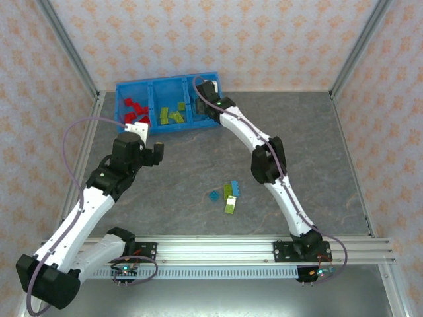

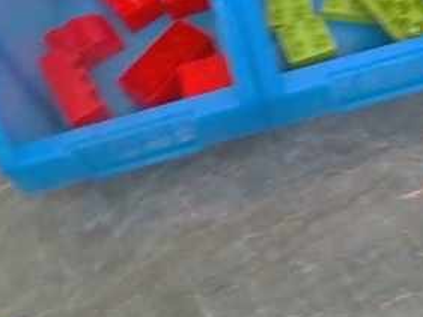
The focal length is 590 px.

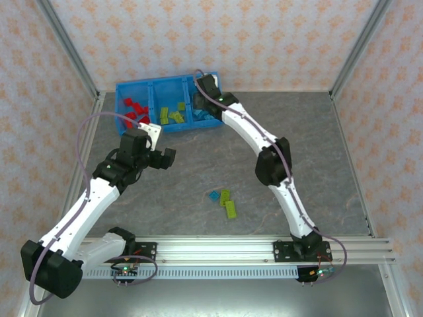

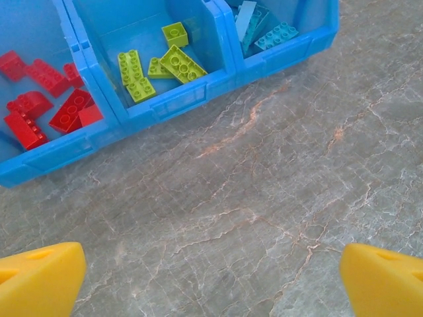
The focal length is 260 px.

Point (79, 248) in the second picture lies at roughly 0.375 m from the camera.
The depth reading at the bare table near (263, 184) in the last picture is 0.314 m.
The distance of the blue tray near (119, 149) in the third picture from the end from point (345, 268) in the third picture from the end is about 0.146 m.
